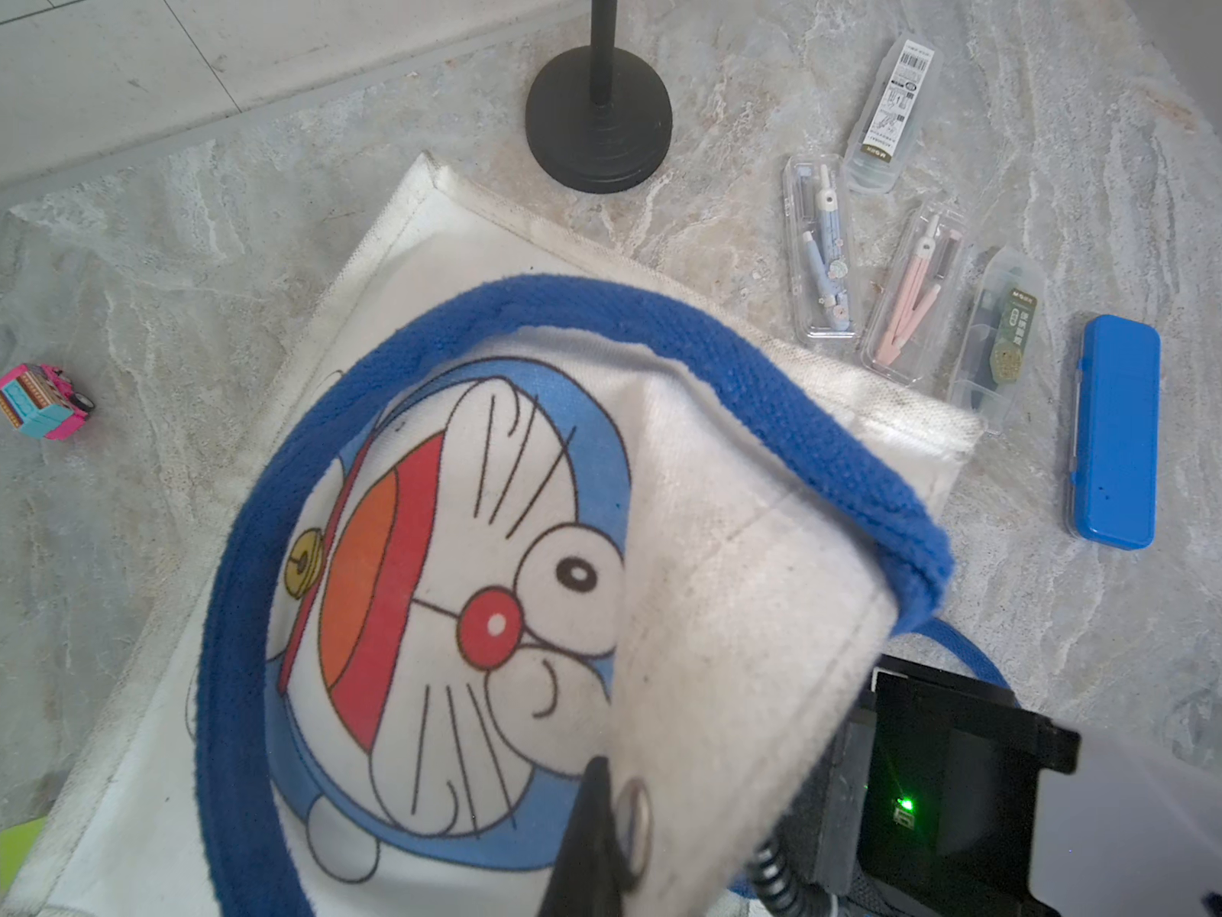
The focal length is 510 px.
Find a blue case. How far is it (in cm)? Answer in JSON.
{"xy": [1116, 437], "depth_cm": 35.6}
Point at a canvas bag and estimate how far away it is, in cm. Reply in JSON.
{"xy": [571, 549], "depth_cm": 14.8}
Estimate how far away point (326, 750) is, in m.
0.147
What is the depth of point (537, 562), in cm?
14.9
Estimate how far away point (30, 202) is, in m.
0.363
